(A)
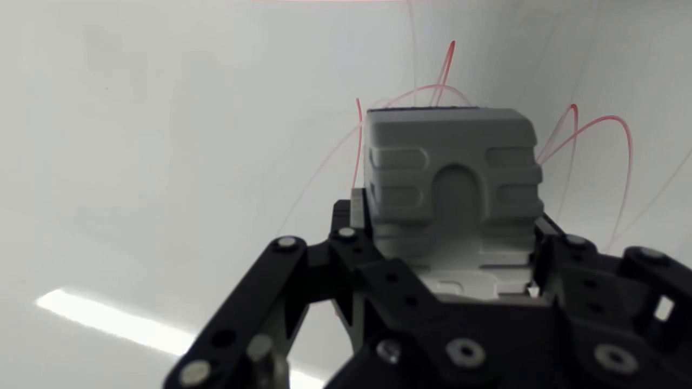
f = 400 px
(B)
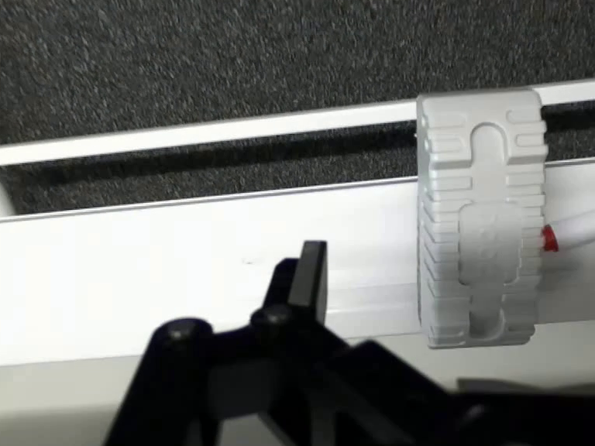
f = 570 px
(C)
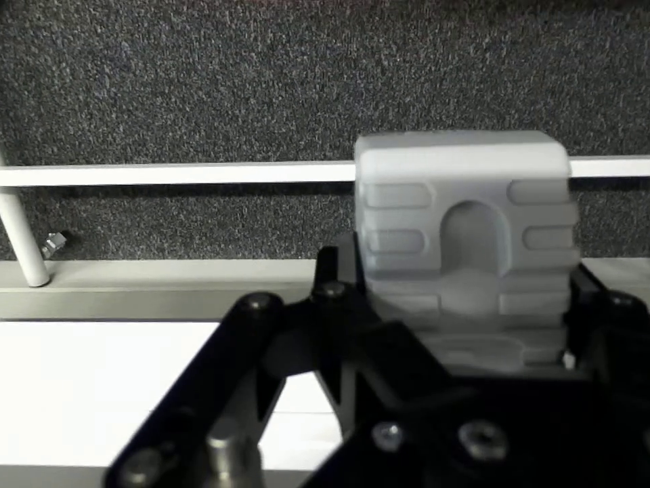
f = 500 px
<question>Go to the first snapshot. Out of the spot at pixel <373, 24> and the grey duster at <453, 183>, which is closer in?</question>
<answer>The grey duster at <453, 183>.</answer>
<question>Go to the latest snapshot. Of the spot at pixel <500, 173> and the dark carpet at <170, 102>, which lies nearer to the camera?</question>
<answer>The spot at pixel <500, 173>.</answer>
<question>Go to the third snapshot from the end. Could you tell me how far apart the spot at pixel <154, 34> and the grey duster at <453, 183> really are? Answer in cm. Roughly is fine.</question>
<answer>Approx. 27 cm.</answer>
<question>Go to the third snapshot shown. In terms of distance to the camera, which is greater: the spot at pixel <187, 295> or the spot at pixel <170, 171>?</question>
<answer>The spot at pixel <187, 295>.</answer>
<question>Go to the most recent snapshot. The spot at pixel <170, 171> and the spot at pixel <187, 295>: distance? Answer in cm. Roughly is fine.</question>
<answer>Approx. 30 cm.</answer>
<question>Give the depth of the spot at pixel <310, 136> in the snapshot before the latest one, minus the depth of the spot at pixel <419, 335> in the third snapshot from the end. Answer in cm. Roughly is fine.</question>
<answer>93 cm.</answer>
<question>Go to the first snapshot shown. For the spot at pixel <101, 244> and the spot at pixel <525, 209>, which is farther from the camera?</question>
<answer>The spot at pixel <101, 244>.</answer>
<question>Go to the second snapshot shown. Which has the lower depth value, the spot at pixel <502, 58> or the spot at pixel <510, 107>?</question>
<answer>The spot at pixel <510, 107>.</answer>
